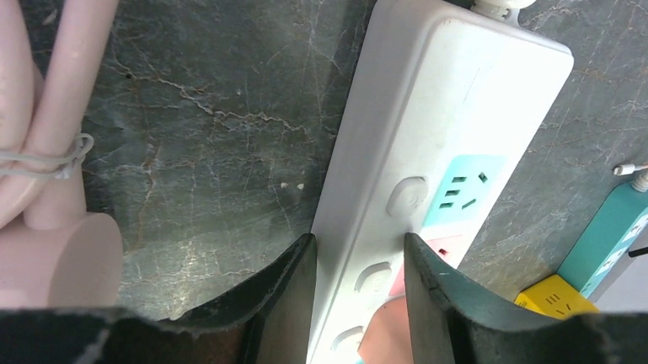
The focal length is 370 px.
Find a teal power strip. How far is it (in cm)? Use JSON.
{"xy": [629, 209], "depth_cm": 33.2}
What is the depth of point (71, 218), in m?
0.086
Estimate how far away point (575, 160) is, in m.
0.259
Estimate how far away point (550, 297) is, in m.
0.377
